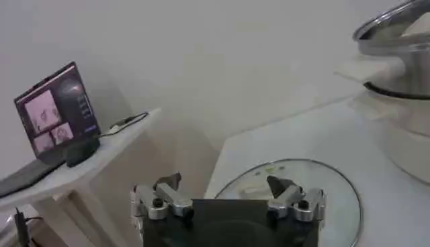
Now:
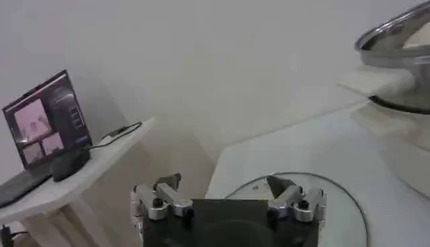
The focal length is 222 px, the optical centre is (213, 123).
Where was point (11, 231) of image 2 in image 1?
[25, 217]
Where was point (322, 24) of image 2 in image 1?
[324, 15]
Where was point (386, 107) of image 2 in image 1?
[381, 94]
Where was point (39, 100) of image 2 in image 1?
[48, 91]
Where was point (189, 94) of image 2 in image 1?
[194, 85]
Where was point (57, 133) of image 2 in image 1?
[66, 123]
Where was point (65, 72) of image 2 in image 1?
[73, 63]
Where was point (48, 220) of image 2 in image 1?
[60, 206]
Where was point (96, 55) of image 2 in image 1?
[102, 47]
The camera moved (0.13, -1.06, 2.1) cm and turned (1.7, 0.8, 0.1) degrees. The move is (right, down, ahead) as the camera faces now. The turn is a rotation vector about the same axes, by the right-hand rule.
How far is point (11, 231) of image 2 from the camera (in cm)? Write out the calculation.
In image 1: (25, 217)
Lens distortion: small
Without the rotation = (25, 217) rotated by (-1.7, -0.8, -0.1) degrees = (17, 226)
Shift in x = 17 − 11 = 6 px, too small to triangulate
Depth ≈ 92.1 cm
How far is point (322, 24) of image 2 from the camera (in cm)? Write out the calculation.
In image 1: (324, 15)
Lens distortion: small
Without the rotation = (324, 15) rotated by (-1.7, -0.8, -0.1) degrees = (318, 24)
Shift in x = 318 − 322 = -4 px, too small to triangulate
Depth ≈ 57.4 cm
